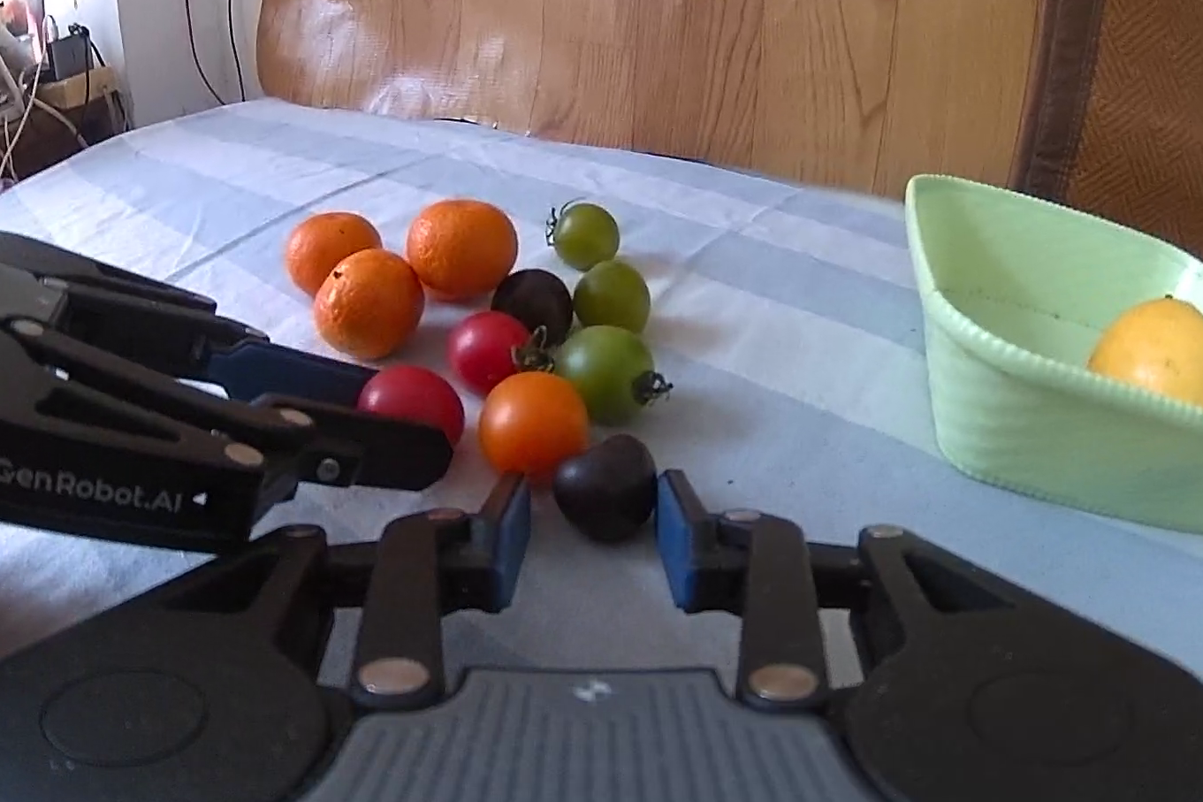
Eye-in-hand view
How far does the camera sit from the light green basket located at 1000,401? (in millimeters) 150 millimeters
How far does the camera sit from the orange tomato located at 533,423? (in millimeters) 165 millimeters
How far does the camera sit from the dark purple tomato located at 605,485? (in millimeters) 148 millimeters
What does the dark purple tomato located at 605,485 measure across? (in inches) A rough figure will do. 1 inch
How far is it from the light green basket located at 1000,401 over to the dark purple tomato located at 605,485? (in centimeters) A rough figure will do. 11 centimeters
